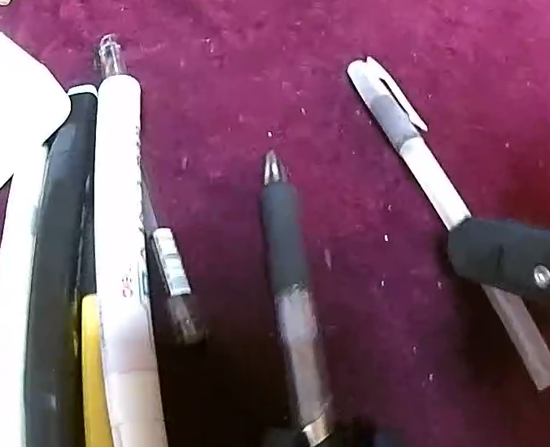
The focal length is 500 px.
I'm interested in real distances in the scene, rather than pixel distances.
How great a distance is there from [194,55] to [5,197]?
0.319ft

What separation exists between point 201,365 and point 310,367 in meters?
0.031

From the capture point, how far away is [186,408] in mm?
128

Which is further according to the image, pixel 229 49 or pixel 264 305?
pixel 229 49

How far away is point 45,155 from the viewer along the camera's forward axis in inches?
6.35

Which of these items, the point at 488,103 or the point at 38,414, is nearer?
the point at 38,414

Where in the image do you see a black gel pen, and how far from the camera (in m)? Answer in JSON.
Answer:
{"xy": [294, 300], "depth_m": 0.137}

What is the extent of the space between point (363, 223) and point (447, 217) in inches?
1.14

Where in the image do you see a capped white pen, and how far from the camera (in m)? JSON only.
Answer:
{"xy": [421, 154], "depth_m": 0.173}

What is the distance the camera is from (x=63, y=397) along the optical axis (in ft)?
0.388

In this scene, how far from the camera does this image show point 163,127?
18.3 cm

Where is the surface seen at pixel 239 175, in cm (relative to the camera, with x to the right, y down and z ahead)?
(-1.2, -1.7, 17.1)

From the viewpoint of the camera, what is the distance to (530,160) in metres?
0.185

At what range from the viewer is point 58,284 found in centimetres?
13.5

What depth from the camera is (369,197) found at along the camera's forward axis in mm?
169

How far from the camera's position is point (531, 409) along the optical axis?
129mm

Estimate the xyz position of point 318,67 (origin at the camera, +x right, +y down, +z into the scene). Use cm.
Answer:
(1.7, -6.7, 20.5)

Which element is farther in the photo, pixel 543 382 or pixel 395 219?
pixel 395 219

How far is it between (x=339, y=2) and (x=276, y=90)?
0.258 feet
